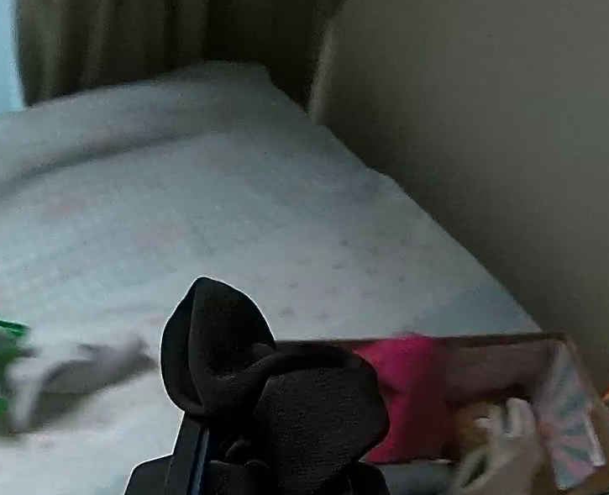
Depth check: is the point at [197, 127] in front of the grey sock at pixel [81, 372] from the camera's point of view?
Nope
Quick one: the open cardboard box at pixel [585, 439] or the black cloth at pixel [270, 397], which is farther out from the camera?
The open cardboard box
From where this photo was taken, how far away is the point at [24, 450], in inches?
14.2in
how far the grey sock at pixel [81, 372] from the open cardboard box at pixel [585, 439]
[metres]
0.478m
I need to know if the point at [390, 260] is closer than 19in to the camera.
Nope
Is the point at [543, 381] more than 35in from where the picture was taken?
Nope
